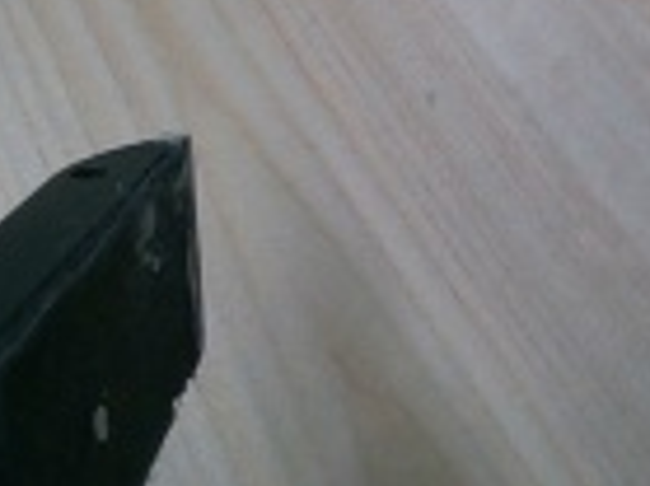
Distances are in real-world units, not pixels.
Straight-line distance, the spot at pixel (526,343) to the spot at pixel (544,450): 1.3 cm.
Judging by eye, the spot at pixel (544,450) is 12.1 cm from the camera.
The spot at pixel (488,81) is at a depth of 14.1 cm.
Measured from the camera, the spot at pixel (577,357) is 12.5 cm away.
